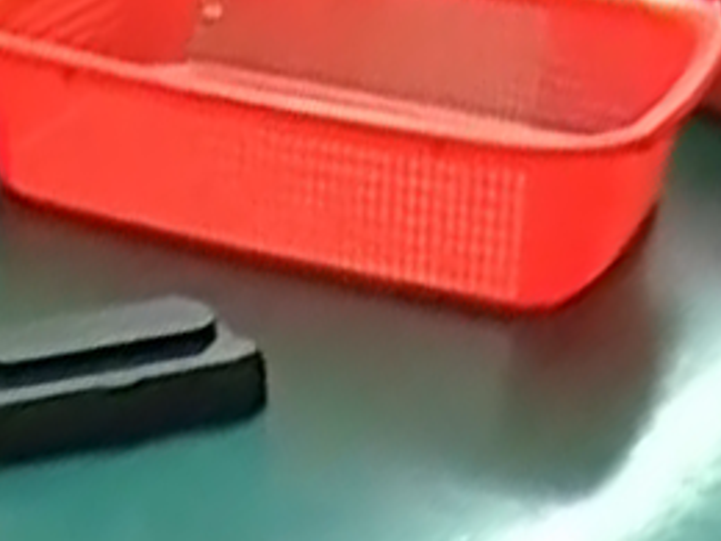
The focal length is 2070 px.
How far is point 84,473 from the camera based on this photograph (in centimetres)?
64.7

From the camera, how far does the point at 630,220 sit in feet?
2.544

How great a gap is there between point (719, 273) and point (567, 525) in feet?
0.529

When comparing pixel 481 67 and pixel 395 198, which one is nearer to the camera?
pixel 395 198

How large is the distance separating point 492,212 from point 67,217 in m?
0.181

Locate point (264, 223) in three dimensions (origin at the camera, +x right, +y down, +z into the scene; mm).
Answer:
(-35, -17, 766)

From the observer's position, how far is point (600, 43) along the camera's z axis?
870 millimetres

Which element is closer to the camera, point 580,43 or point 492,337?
point 492,337

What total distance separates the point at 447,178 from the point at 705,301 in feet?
1.043

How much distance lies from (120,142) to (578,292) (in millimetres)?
178

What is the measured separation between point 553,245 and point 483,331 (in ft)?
0.141

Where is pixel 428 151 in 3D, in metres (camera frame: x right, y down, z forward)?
(0.023, -0.041, 0.723)

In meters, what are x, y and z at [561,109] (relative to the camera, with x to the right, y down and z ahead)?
(0.086, -0.068, 0.896)

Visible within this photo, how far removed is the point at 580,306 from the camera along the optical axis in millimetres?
778

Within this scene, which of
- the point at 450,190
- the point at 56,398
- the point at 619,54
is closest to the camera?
the point at 56,398

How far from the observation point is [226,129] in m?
0.749

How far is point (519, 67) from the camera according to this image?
0.904 metres

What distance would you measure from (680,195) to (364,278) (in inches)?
10.73

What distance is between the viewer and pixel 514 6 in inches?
35.15

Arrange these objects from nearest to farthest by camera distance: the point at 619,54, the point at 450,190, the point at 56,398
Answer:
the point at 56,398
the point at 450,190
the point at 619,54

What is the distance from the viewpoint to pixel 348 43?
0.931 meters

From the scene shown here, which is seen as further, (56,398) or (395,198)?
(395,198)

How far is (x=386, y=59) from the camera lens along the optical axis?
3.044ft
